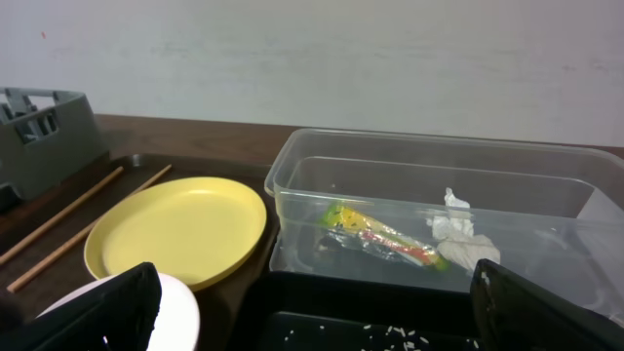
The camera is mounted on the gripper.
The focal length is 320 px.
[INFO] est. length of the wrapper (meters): 0.11
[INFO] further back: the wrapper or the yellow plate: yellow plate
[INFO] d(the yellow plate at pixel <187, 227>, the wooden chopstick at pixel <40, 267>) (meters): 0.14
